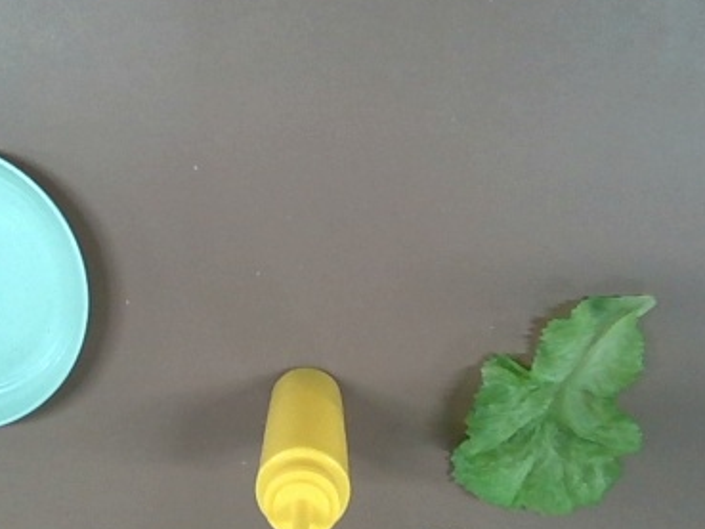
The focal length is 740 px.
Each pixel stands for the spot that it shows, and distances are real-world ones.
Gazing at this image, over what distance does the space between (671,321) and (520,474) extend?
13.9cm

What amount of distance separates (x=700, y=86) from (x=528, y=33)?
4.26 inches

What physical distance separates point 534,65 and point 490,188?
0.077 meters

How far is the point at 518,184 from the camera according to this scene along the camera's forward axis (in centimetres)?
48.1

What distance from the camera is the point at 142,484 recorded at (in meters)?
0.512

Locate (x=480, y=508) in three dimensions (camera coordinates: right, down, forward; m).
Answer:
(0.088, 0.171, 0.526)

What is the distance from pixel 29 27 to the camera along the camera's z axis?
17.66 inches

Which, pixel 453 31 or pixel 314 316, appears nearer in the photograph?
pixel 453 31

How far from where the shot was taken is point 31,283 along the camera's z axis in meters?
0.475

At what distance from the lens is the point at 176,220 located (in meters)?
0.476

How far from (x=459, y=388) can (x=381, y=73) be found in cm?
21.3

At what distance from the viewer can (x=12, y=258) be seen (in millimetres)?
471

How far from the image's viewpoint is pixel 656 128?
478mm

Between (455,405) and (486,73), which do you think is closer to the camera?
(486,73)

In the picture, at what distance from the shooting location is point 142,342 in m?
0.491

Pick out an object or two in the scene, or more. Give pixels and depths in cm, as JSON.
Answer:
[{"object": "yellow squeeze bottle", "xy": [302, 447], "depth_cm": 34.2}, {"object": "green lettuce leaf", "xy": [556, 405], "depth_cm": 49.7}]

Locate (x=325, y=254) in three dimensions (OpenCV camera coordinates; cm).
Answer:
(-1.8, -0.6, 48.4)

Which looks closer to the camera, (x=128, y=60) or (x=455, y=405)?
(x=128, y=60)
